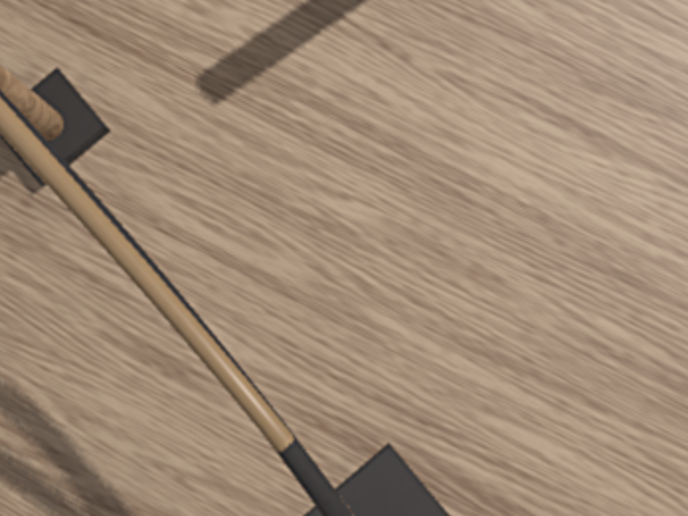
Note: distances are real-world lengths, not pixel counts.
The Euclidean distance from the point at (x=228, y=137) to the point at (x=20, y=182) measures 13.6 centimetres.
Going straight from the point at (x=341, y=66) to the point at (x=28, y=32) covers 20.5 centimetres.
The estimated depth of the point at (x=20, y=182) from the camera is 104.8 centimetres.
